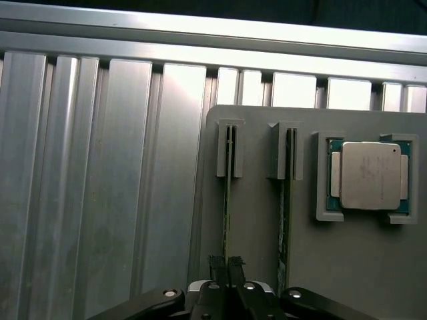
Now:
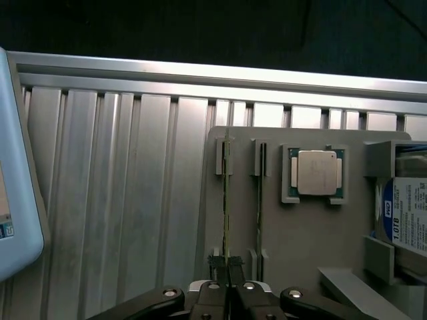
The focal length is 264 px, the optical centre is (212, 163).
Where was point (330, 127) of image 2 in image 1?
[385, 109]
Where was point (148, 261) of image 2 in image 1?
[116, 302]
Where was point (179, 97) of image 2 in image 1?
[165, 63]
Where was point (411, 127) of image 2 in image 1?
out of view
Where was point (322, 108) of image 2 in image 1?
[373, 81]
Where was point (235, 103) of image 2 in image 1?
[246, 73]
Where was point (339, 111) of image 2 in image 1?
[398, 86]
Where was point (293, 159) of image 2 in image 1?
[334, 154]
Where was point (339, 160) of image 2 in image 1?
[405, 157]
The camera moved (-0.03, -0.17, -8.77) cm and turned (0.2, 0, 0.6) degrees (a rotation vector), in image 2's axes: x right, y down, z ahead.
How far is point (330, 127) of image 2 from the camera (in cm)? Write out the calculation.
Match in image 1: (385, 109)
Lens distortion: small
With the camera's turn undone = (385, 109) rotated by (-0.2, 0, -0.6) degrees = (384, 108)
Disparity in x = 384 - 330 = 54 px
Pixels from centre = 384 - 212 = 172 px
Depth = (focal length · move right - pixels from centre · move ahead) / disparity = (264 · (-0.03) - 172 · (-8.77)) / 54 = (-7.92 - (-1508.44)) / 54 = 1500.52 / 54 = 27.8 cm
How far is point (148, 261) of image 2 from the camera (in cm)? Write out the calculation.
Match in image 1: (116, 302)
Lens distortion: small
With the camera's turn undone = (116, 302) rotated by (-0.2, 0, -0.6) degrees = (117, 304)
Disparity in y = 304 - 261 = 43 px
Pixels from centre = 304 - 163 = 141 px
Depth = (focal length · move down - pixels from centre · move ahead) / disparity = (264 · (-0.17) - 141 · (-8.77)) / 43 = (-44.88 - (-1236.57)) / 43 = 1191.69 / 43 = 27.7 cm
